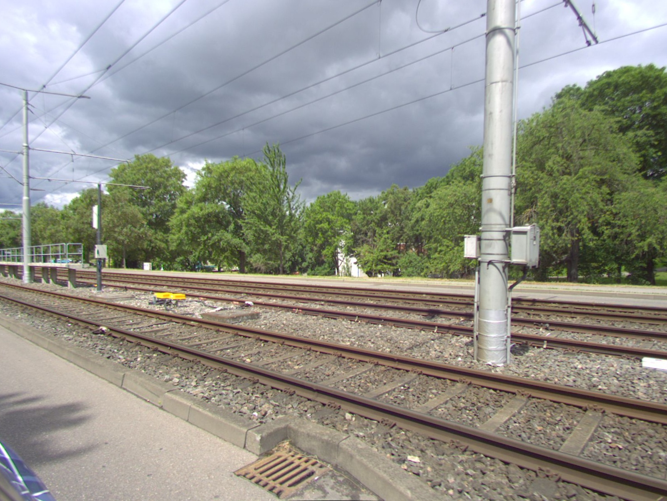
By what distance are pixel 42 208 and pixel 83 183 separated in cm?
6107

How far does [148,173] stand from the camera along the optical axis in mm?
59936

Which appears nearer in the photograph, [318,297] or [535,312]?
[535,312]

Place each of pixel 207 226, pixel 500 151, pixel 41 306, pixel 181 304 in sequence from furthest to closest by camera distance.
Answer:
pixel 207 226, pixel 41 306, pixel 181 304, pixel 500 151

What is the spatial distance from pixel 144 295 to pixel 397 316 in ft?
35.9

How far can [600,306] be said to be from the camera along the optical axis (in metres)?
9.79

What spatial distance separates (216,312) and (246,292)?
6.19 meters

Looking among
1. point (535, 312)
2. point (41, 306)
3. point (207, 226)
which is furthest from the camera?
point (207, 226)

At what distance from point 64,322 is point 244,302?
13.9 feet

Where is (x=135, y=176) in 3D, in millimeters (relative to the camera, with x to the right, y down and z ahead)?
(-27767, -10103, 58624)

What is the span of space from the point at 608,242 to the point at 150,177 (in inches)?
2150

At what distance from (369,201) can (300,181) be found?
2632 centimetres

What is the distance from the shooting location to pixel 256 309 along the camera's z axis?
36.3 feet

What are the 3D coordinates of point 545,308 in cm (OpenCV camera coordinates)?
(531, 141, 1038)

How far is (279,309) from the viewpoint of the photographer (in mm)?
10650

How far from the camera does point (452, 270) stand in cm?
2469

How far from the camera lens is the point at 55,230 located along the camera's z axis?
223 ft

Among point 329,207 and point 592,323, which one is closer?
point 592,323

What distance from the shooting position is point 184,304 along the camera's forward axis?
12268 millimetres

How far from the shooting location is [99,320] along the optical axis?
10025mm

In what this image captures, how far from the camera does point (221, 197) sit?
48142 millimetres

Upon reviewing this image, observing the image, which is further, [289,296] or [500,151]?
[289,296]

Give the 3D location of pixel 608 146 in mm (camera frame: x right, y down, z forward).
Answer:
(14852, -5450, 22332)
